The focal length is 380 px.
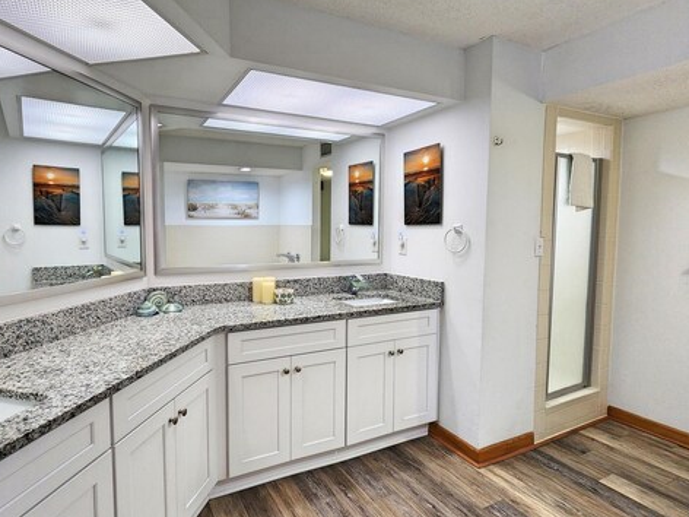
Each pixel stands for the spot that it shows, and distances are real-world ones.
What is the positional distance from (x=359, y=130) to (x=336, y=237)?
2.54 ft

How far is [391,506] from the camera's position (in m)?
1.96

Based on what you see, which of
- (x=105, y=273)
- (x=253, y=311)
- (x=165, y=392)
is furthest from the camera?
(x=253, y=311)

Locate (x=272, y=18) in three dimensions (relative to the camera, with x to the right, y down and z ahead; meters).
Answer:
(-0.33, -1.09, 1.72)

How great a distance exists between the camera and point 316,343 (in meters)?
2.07

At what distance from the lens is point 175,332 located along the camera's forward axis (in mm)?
1638

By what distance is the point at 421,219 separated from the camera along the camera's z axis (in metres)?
2.64

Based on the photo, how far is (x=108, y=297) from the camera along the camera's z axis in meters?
1.76

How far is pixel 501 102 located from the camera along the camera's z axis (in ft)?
7.43

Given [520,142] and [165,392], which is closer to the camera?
[165,392]

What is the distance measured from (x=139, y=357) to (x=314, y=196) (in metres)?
1.68

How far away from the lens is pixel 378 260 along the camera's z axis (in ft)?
9.57

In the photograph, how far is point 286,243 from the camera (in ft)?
8.37

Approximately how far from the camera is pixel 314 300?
2.49m

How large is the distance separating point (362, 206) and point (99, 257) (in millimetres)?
1769

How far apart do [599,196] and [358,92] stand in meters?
1.93

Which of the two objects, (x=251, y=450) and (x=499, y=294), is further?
(x=499, y=294)

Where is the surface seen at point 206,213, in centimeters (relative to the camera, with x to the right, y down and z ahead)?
(-83, -27, 223)

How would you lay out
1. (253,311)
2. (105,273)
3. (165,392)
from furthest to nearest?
(253,311) → (105,273) → (165,392)

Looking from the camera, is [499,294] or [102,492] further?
[499,294]

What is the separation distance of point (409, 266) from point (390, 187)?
603 mm

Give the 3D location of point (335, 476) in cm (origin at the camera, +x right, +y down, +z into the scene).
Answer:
(-6, 122, 215)

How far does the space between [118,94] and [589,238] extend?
312cm
